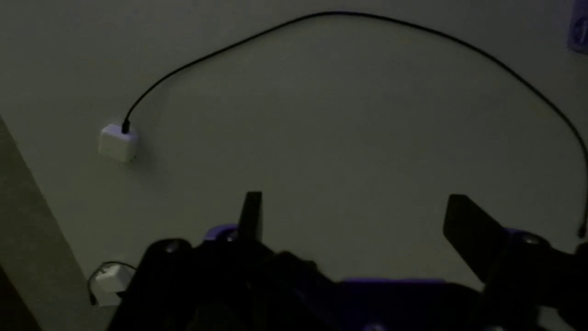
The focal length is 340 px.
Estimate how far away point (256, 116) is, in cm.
47.8
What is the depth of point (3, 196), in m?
1.391
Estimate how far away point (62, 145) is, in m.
0.514
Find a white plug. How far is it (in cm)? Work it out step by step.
Position in the image: (117, 146)
Edges: (114, 159), (121, 128)
Apparent span = sqrt((121 - 114)**2 + (159 - 128)**2) = 32 px
Actual span ~ 4.7 cm
Distance from the camera = focal length * actual span / apparent span = 340 * 4.7 / 32 = 49.9 cm
